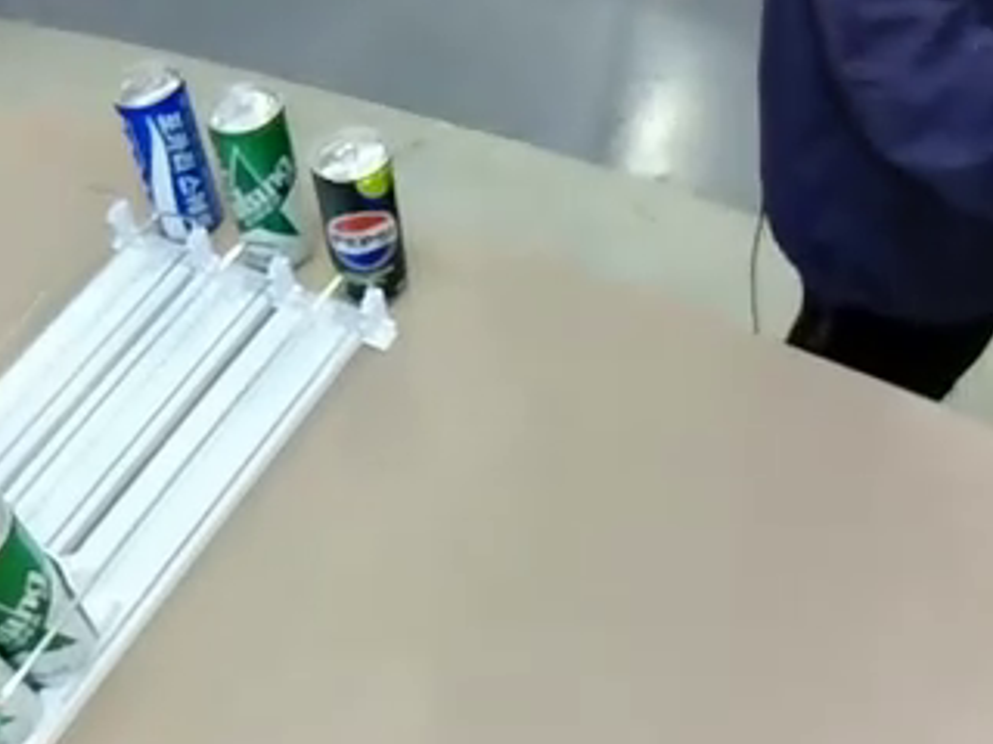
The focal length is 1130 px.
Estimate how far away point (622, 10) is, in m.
2.400
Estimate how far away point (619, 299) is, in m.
0.730
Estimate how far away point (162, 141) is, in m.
0.762
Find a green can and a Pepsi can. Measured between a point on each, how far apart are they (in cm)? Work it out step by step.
Green can: at (246, 131), depth ~ 69.8 cm
Pepsi can: at (355, 162), depth ~ 68.4 cm
Difference across the image ~ 7.3 cm
Depth difference = 69.8 - 68.4 = 1.4 cm
Total distance = sqrt(difference across the image**2 + depth difference**2) = sqrt(7.3**2 + 1.4**2) = 7.4 cm
